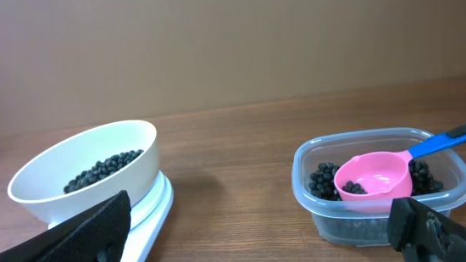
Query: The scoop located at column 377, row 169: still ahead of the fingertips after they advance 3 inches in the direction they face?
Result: yes
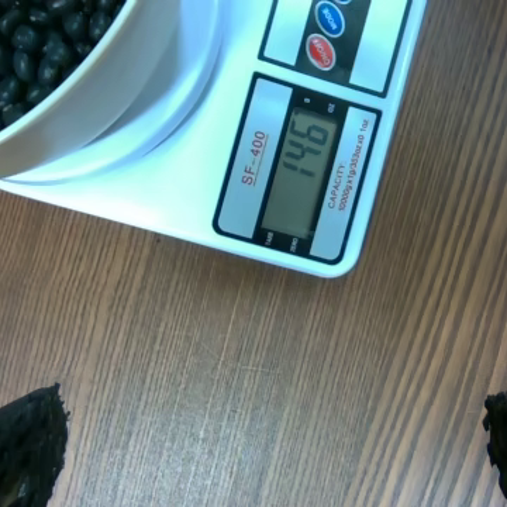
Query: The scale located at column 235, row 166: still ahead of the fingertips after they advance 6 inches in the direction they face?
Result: no
